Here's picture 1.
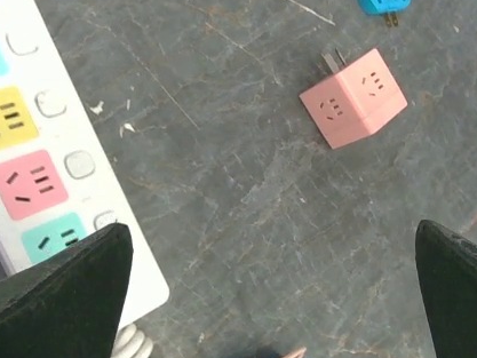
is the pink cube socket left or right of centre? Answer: right
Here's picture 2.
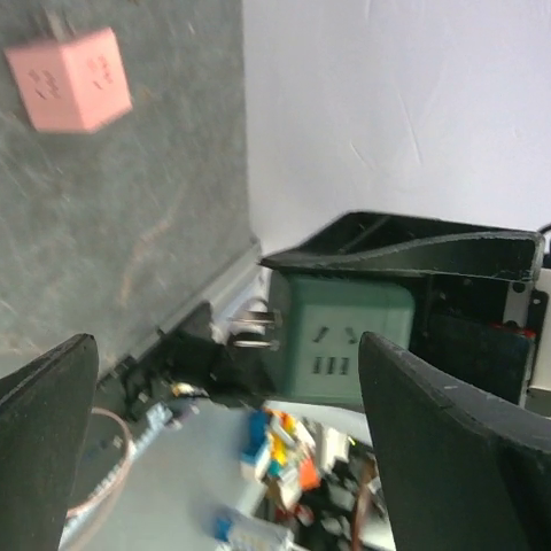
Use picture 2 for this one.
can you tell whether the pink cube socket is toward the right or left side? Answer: left
